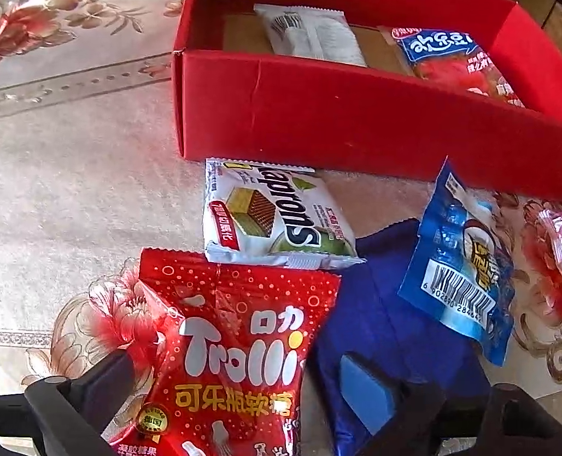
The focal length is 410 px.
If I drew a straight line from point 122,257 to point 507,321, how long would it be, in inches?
It comes to 7.2 inches.
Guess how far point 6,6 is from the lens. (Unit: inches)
Around 10.9 inches.
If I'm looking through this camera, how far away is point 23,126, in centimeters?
I'd say 20.7 centimeters.
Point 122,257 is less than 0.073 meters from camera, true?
no
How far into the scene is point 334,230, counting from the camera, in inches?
It's roughly 6.3 inches from the lens.
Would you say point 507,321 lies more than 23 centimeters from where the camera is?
no
